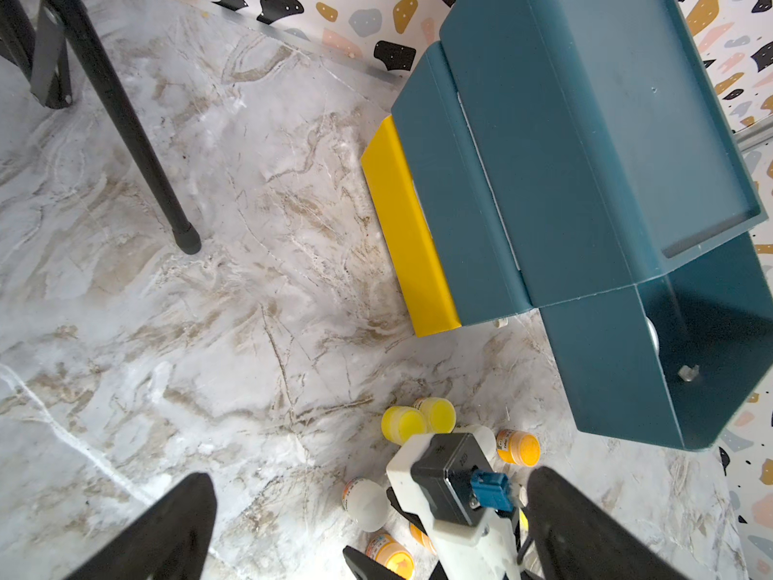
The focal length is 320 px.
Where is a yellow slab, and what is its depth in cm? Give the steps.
Position in the image: (425, 288)
Opposite edges: (374, 136), (439, 332)
Apparent size = sqrt((439 - 374)^2 + (332 - 136)^2) = 206 px
True size ≈ 19.7 cm
Depth = focal length * true size / apparent size = 320 * 19.7 / 206 = 30.6 cm
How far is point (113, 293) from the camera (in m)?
0.258
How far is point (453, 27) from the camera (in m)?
0.223
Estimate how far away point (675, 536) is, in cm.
46.9
